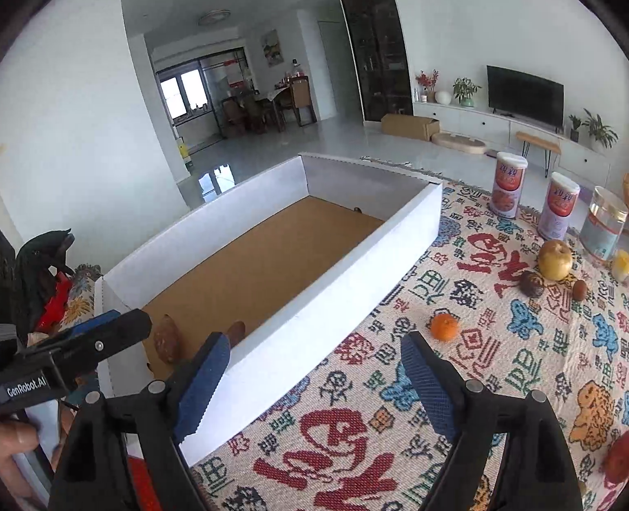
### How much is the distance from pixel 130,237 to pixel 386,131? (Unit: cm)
Estimated: 285.9 cm.

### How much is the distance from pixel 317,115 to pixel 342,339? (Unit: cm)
Estimated: 444.6 cm.

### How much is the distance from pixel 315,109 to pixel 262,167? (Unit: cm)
Estimated: 217.5 cm.

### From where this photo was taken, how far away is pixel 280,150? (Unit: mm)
I'd estimate 2946 mm.

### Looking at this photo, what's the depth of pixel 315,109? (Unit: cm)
I'd estimate 385.7 cm.

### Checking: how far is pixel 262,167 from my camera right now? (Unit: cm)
Depth: 252.6 cm.

